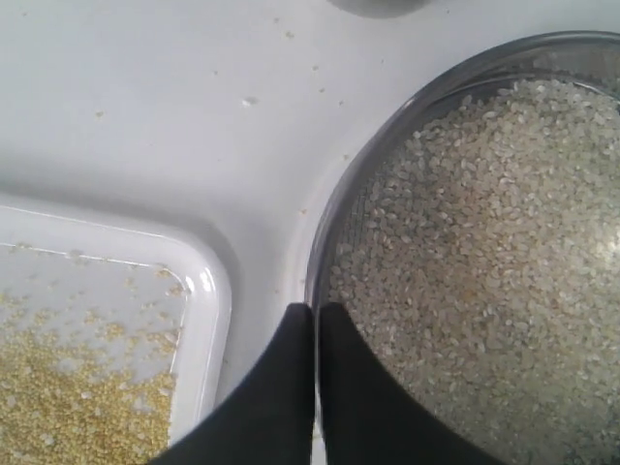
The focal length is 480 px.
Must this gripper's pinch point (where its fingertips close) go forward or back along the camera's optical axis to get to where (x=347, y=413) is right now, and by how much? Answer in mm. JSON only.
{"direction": "back", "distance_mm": 47}

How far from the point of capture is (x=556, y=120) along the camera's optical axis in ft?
0.698

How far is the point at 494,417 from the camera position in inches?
8.34

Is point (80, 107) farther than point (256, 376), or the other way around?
point (80, 107)

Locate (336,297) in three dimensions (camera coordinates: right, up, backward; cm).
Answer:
(1.2, -3.7, -20.1)

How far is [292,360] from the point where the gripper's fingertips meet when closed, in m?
0.033

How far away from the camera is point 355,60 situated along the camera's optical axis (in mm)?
209

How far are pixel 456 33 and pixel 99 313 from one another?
0.194 m

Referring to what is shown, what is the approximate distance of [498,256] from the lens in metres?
0.210

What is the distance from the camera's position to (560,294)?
214 mm

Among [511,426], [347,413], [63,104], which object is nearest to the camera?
[347,413]

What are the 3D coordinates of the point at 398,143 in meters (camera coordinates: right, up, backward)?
(0.039, 0.029, -0.205)

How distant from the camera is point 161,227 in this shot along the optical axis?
0.195 metres

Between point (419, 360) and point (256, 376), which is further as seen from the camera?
point (419, 360)

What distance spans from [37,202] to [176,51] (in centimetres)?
8.1

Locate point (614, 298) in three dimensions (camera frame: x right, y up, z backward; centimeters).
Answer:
(13.8, -4.0, -21.8)

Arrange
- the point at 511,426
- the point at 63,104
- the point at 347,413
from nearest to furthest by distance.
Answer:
1. the point at 347,413
2. the point at 63,104
3. the point at 511,426

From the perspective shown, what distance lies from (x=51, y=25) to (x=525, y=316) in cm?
23.2

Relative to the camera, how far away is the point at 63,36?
0.192m

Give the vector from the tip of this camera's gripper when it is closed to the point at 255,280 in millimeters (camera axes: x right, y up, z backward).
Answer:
(-25, 2, -85)

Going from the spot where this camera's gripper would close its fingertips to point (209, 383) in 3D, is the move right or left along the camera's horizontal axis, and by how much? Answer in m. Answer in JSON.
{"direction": "left", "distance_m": 0.043}

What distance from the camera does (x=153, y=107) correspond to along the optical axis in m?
0.198

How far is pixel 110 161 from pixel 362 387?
0.509ft

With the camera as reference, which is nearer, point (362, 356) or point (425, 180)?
point (362, 356)

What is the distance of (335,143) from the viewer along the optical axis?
0.684 feet

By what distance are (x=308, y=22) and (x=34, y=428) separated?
0.198 m

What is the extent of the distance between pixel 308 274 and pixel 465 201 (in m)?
0.075
